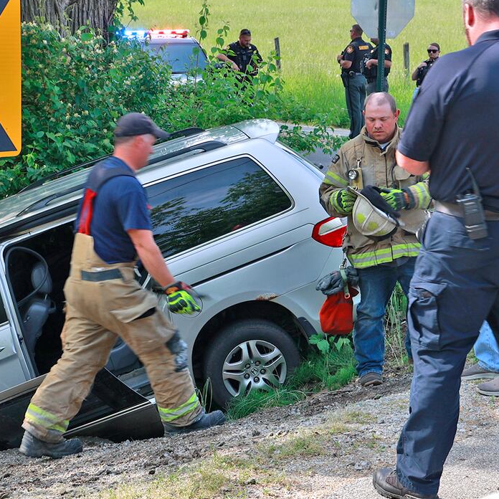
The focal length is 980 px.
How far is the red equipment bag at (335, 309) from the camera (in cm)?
620.7
